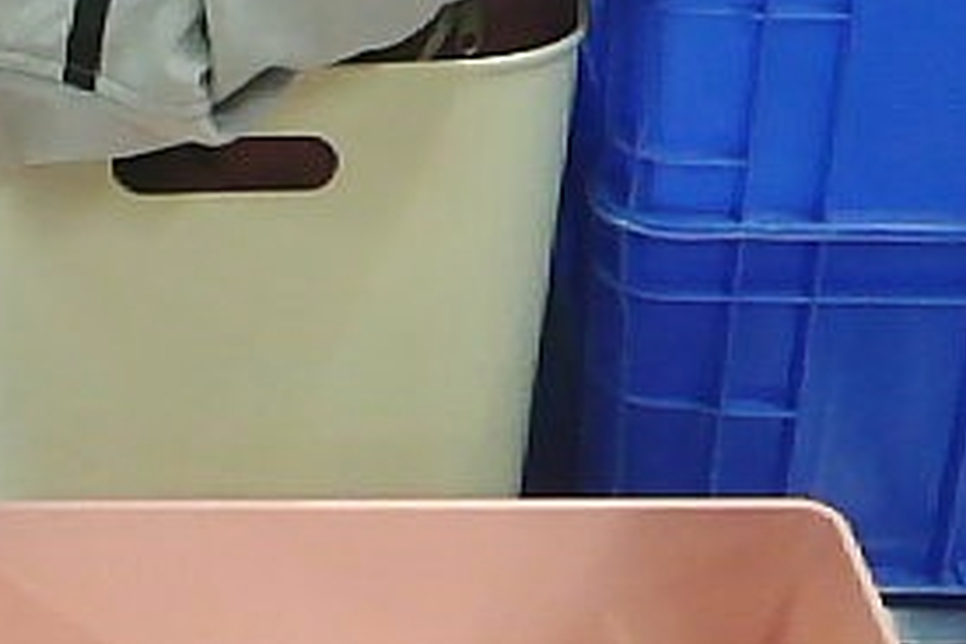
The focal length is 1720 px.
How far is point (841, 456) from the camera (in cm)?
66.7
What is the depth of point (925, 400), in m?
0.66
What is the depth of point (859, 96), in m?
0.60
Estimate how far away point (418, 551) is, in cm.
57.9
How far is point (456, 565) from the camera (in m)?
0.58
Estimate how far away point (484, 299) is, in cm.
62.4
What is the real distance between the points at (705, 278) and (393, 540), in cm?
15.3
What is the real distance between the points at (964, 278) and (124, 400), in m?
0.31
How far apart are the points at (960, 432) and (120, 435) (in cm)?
32.1
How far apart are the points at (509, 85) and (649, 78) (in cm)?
5.4
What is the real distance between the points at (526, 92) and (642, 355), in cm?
12.1
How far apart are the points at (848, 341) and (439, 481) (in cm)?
16.2
